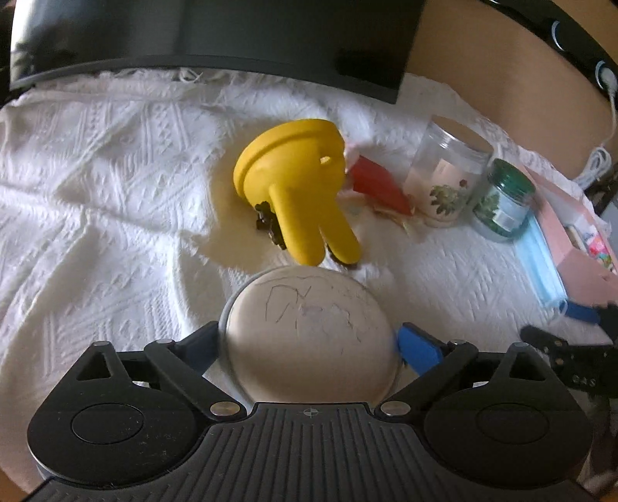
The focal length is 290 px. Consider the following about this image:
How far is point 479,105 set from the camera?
380 mm

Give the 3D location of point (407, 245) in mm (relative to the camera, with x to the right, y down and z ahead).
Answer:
(88, -9, 249)

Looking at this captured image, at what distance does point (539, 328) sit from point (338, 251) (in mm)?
223

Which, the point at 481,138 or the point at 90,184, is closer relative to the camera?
the point at 90,184

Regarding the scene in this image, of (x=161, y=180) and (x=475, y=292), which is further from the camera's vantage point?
(x=475, y=292)

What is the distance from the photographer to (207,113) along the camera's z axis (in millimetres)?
250

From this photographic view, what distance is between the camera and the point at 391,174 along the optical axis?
0.300m

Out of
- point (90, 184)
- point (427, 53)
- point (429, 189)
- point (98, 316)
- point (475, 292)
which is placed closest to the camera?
point (98, 316)

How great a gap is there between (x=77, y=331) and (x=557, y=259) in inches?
17.39

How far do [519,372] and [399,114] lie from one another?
0.372m

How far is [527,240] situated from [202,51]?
18.45 inches

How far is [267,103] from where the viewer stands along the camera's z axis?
1.142 ft

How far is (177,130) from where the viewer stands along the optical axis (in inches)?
9.07

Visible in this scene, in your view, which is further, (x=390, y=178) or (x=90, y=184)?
(x=390, y=178)

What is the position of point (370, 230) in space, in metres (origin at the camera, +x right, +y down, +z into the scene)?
(0.053, -0.021, 0.249)

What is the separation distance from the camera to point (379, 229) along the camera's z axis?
9.95 inches

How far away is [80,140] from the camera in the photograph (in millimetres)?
207

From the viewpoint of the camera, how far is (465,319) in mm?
202

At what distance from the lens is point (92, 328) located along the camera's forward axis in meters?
0.139

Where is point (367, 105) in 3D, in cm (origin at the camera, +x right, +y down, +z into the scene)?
(7.7, -20.2, 34.7)

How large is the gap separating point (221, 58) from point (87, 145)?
0.611 ft

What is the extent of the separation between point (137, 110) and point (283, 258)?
0.226 m

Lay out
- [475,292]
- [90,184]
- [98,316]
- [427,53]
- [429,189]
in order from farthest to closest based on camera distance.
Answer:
[427,53]
[429,189]
[475,292]
[90,184]
[98,316]
